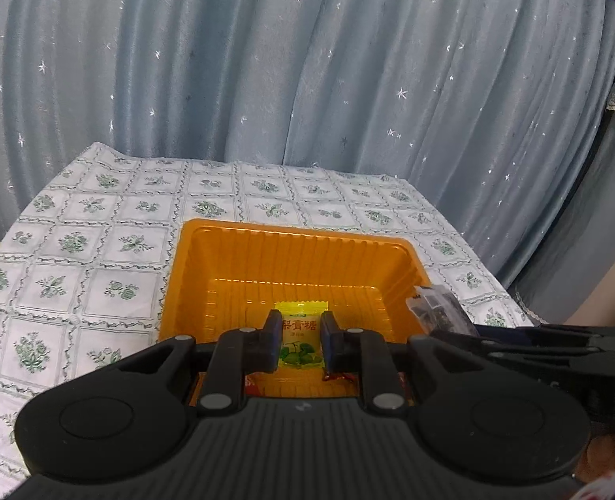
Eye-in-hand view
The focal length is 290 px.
**Compute the depth of pixel <88, 309> in camera coordinates. (Unit: cm)**
24.9

**depth from camera for pixel <331, 344>
(Unit: cm)**
10.4

**how far between pixel <360, 142> and pixel <91, 267>
(Unit: cm)**
63.3

